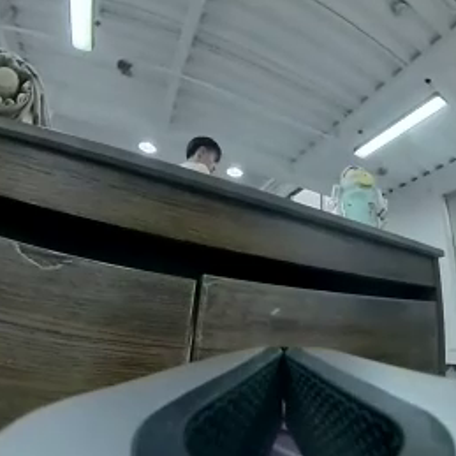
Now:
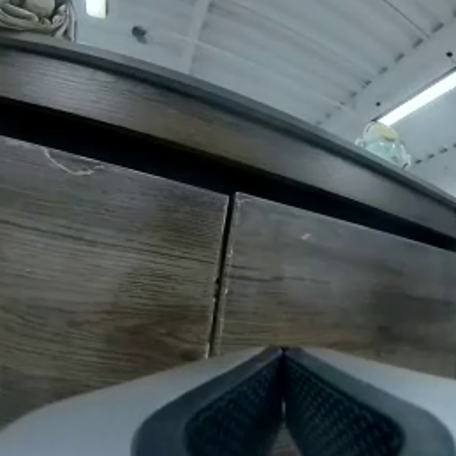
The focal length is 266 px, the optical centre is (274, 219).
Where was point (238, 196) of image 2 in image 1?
[206, 279]
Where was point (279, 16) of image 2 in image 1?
[261, 50]
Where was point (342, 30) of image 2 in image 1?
[322, 62]
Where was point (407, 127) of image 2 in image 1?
[389, 153]
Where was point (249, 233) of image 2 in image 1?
[217, 315]
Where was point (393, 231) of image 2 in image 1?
[366, 291]
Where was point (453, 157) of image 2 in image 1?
[436, 179]
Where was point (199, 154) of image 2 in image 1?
[166, 240]
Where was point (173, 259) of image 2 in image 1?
[144, 348]
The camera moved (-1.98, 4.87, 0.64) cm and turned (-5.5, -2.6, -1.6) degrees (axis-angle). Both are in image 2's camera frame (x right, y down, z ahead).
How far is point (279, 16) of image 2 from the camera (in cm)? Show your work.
Match in image 1: (261, 50)
Lens distortion: too large to triangulate
Depth ~ 205.4 cm
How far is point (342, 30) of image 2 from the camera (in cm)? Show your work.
Match in image 1: (322, 62)
Lens distortion: too large to triangulate
Depth ~ 211.4 cm
